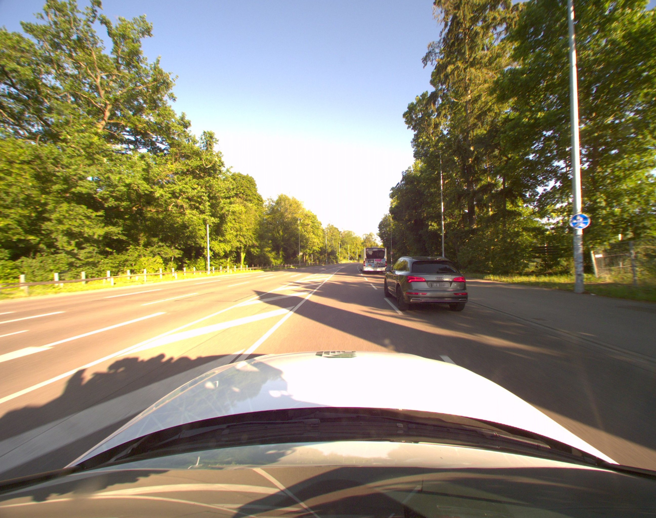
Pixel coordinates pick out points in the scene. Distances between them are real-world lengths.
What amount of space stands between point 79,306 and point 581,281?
21.7 meters

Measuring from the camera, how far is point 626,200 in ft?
41.5

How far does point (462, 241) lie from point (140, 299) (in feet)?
75.0

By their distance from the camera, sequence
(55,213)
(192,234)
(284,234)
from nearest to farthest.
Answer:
1. (55,213)
2. (192,234)
3. (284,234)

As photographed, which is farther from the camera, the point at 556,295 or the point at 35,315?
the point at 556,295

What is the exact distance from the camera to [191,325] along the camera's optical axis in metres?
5.91

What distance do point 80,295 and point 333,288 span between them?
13.3m

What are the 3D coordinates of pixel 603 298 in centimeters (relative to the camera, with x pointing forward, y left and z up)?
(855, -944, -142)

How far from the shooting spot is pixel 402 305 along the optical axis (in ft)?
23.3

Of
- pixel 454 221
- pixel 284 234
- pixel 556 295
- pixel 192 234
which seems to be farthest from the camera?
pixel 284 234

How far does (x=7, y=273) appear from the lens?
49.3ft

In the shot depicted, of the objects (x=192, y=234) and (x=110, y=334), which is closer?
(x=110, y=334)

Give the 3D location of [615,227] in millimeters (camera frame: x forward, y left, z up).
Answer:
(13155, -15160, 1605)

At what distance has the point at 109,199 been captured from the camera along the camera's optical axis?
20.0m

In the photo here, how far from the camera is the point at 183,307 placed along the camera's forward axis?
8.07 m

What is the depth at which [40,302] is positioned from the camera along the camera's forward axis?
10.2 meters

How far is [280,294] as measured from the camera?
11123mm

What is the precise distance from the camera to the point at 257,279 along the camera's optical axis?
20019 mm

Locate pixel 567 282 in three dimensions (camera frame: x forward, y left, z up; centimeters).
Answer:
(1224, -1170, -125)

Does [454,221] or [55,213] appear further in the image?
[454,221]

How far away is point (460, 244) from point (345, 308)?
17874 millimetres

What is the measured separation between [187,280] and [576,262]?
2903 cm

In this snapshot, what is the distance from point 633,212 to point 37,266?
36.1m
